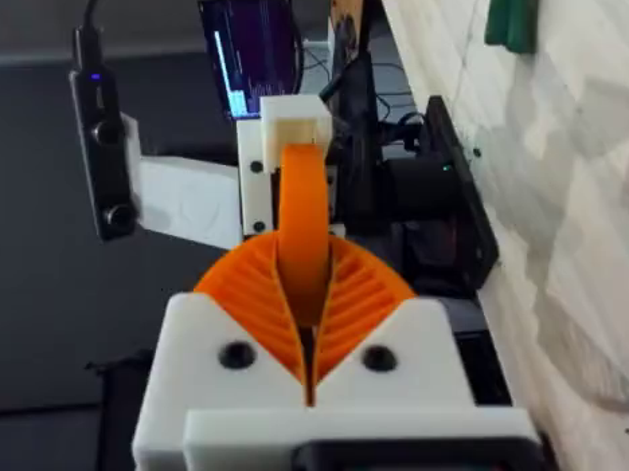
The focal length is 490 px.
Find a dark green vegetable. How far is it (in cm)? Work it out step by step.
Position in the image: (511, 15)
Edges: (487, 19), (537, 21)
Span in pixels = √((537 - 487)² + (21 - 19)²) = 50 px
True span ≈ 3.1 cm
Distance from the camera = focal length · true span / span in pixels = 490 · 3.1 / 50 = 30.4 cm
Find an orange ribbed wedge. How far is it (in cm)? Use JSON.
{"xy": [301, 236], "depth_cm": 18.3}
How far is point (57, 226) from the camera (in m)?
2.715
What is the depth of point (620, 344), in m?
0.259
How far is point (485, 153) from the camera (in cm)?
41.2
